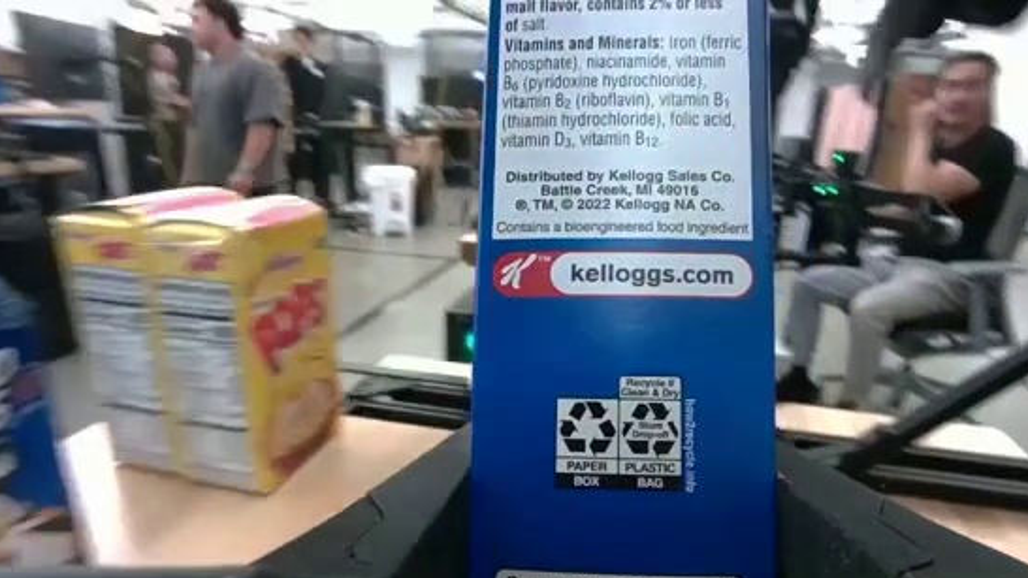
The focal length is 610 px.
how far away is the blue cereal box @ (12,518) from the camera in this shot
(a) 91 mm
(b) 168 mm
(b)
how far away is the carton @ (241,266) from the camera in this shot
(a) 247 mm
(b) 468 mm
(a)
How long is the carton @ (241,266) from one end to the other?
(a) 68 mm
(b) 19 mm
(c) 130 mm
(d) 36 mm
(c)
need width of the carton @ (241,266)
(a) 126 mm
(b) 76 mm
(b)
